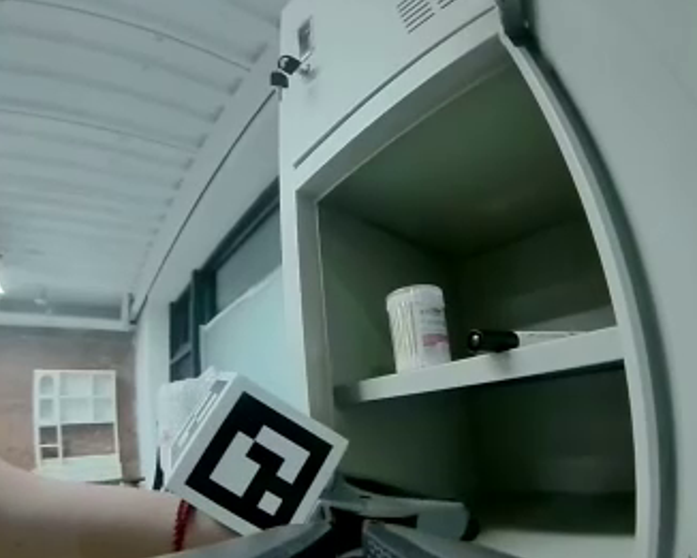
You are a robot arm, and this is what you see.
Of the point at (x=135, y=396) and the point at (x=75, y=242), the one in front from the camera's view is the point at (x=75, y=242).
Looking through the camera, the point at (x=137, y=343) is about three hundred fifty-three centimetres away.
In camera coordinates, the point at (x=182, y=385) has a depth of one hundred twenty-one centimetres.
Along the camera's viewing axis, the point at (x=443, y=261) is sixty-two centimetres out.
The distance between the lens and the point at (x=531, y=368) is twenty centimetres.
